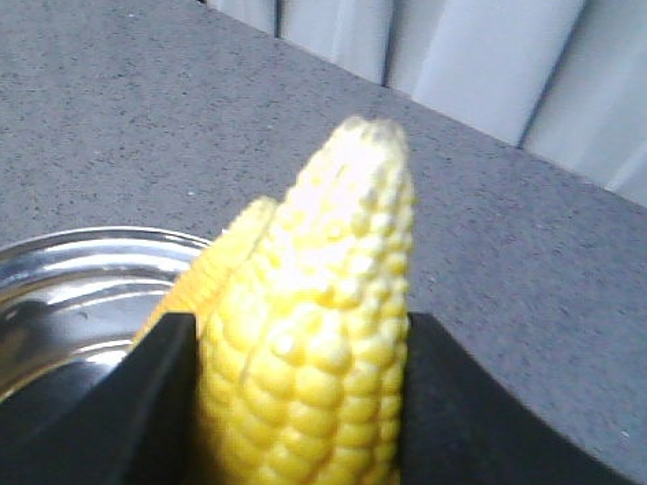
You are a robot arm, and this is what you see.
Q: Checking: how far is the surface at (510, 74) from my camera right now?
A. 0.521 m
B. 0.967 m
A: A
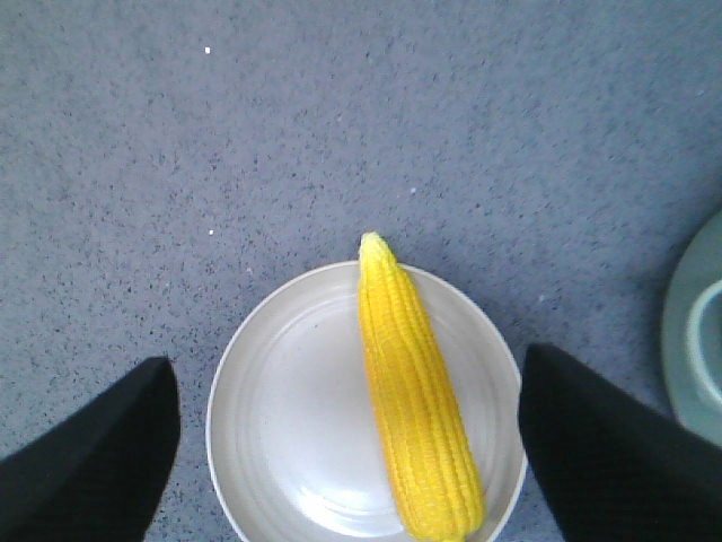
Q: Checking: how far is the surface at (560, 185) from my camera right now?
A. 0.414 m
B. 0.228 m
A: A
